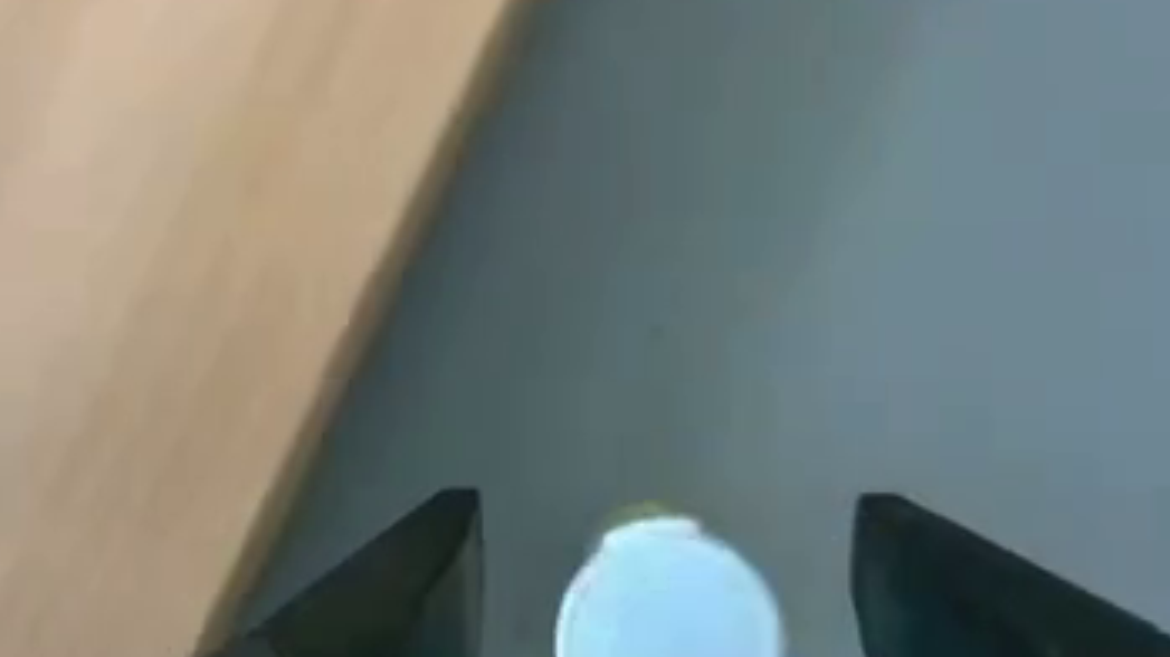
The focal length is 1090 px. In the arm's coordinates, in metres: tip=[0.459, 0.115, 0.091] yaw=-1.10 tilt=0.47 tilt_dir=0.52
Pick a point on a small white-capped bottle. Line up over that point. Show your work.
Small white-capped bottle: pixel (668, 641)
Where the gripper would land: (669, 537)
Offset right in the picture: about 0.000 m
Offset up in the picture: about -0.011 m
Picture right, in the arm's axes = (cos(yaw), sin(yaw)) = (cos(-1.10), sin(-1.10)) = (0.454, -0.891)
Picture up, in the arm's axes = (-sin(yaw), cos(yaw)) = (0.891, 0.454)
Move = offset right * picture right + offset up * picture up = 0.000 * (0.454, -0.891) + (-0.011) * (0.891, 0.454) = (-0.010, -0.005) m
Goal = tip + move = (0.459, 0.115) + (-0.010, -0.005) = (0.449, 0.110) m
Length of the move = sqrt((-0.010)^2 + (-0.005)^2) = 0.011 m
Lined up to begin with (within 0.02 m)? 0.011 < 0.02, so yes
